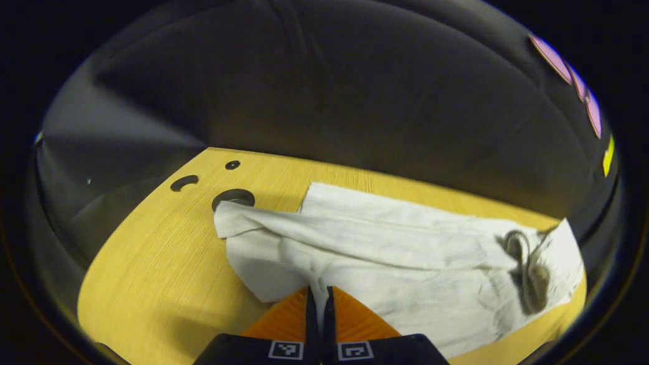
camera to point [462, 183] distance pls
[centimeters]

26.3 centimeters

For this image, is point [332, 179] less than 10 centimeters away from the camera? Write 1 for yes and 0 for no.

0

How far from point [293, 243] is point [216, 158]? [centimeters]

22.2 centimeters

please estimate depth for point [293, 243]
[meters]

0.168 meters

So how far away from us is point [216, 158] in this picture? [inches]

11.5 inches

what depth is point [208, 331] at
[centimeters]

9.7 centimeters

